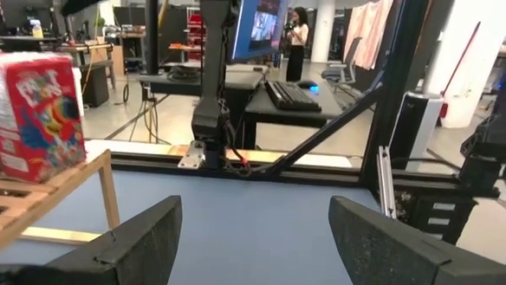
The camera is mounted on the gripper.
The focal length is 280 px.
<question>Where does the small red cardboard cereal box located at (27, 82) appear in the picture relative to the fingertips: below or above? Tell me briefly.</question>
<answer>The small red cardboard cereal box located at (27, 82) appears above the fingertips in the picture.</answer>
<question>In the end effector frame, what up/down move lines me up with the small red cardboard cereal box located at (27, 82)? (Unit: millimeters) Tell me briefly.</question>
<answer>I'd say 33 mm up.</answer>
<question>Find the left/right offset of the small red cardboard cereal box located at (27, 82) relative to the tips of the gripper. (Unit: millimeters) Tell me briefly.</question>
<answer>203 mm left or so.</answer>
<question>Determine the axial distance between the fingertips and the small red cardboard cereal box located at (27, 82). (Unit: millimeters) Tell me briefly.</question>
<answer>173 mm more.</answer>
